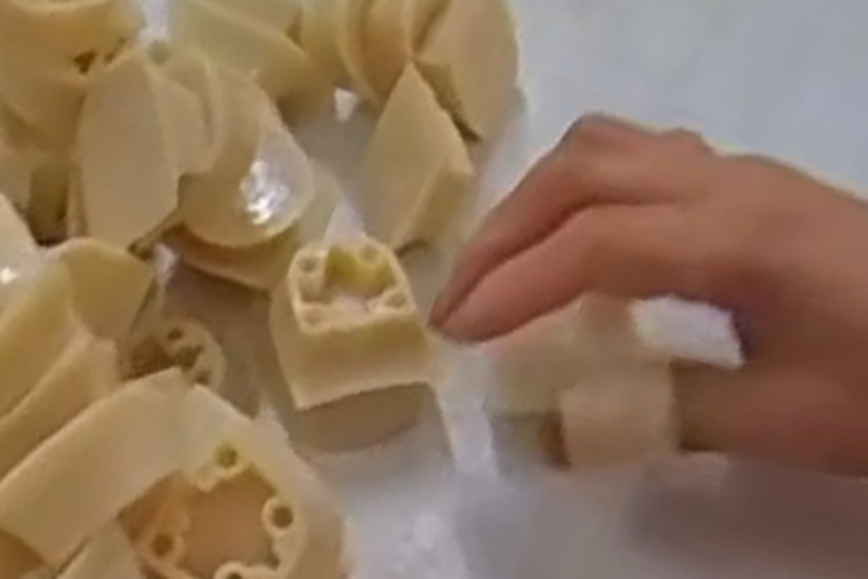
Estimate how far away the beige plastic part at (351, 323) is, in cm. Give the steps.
Endpoints: (330, 236), (366, 394)
Real span: about 4.1 cm
Apparent span = sqrt((366 - 330)^2 + (394 - 236)^2) = 162 px
Focal length: about 1590 px
Depth = focal length * real span / apparent span = 1590 * 4.1 / 162 = 40.2 cm
